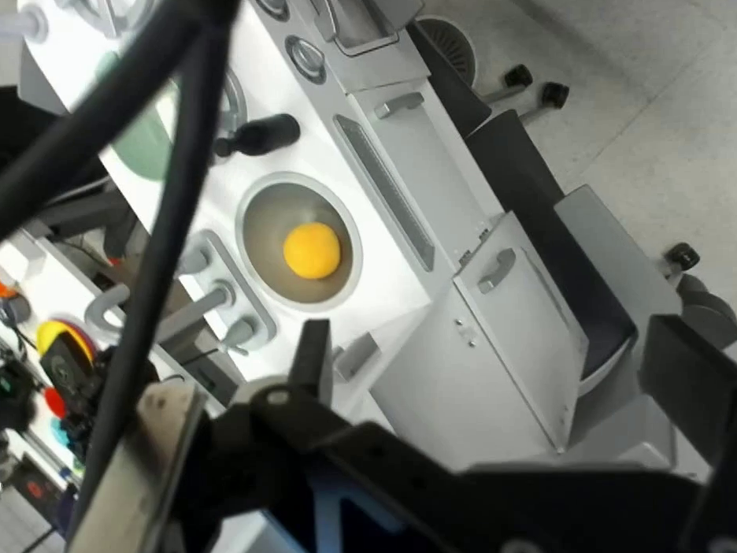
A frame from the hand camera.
Quick one: depth of pixel column 368, row 126?
A. 0.642 m
B. 0.335 m
Answer:
A.
How far from the camera would you say pixel column 583, row 85 is?
A. 1.285 m
B. 0.847 m
C. 0.558 m
Answer:
A.
How far into the scene is pixel column 691, row 80, counting from the camera?
A. 0.547 m
B. 1.192 m
C. 0.370 m
D. 0.808 m
Answer:
B.
Looking at this photo, what's the depth of pixel column 483, row 194?
A. 0.409 m
B. 0.892 m
Answer:
B.
What's the camera's distance to pixel column 320, row 57?
A. 0.312 m
B. 1.182 m
C. 0.607 m
Answer:
C.
Less than 2 m from the camera: is that where pixel column 468, row 49 is?
A. Yes
B. No
Answer:
A.
